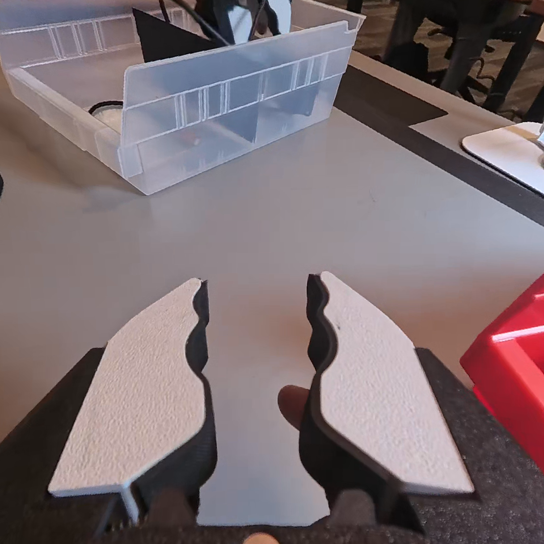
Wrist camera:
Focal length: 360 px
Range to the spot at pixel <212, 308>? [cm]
23.7 cm
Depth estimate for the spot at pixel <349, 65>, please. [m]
0.620 m
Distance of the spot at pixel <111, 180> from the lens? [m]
0.330 m
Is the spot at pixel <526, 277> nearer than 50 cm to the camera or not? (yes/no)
yes
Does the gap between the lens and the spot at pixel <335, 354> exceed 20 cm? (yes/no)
no
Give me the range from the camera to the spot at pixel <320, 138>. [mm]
429 mm
